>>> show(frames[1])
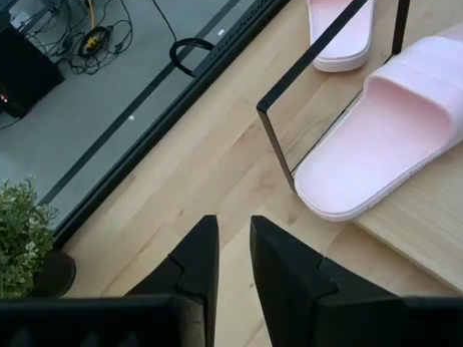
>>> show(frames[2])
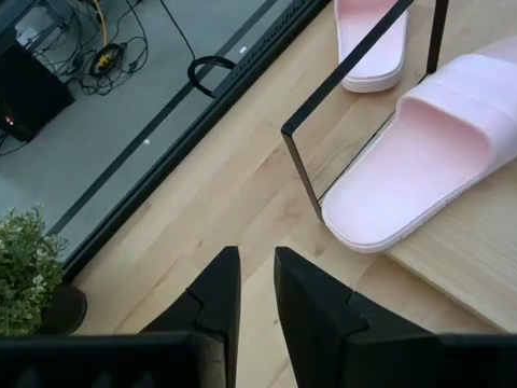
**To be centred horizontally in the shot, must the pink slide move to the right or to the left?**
left

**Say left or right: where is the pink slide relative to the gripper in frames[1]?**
right

